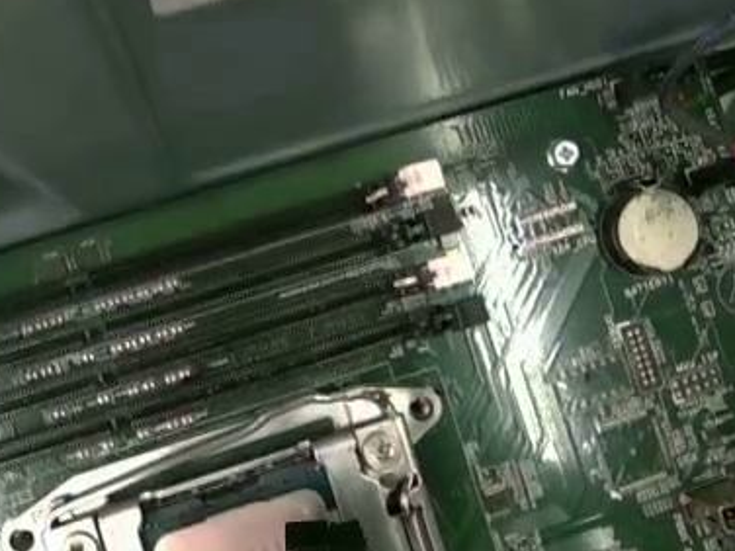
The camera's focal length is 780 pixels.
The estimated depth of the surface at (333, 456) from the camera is 0.172 m.
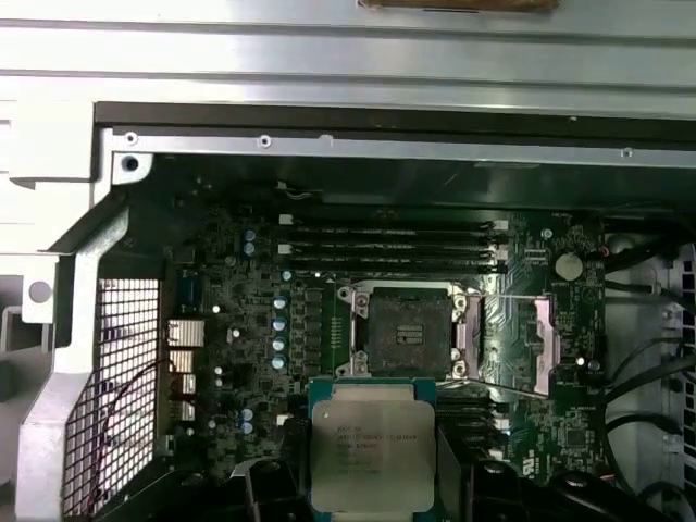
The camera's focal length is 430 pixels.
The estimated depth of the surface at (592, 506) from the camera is 0.097 m.
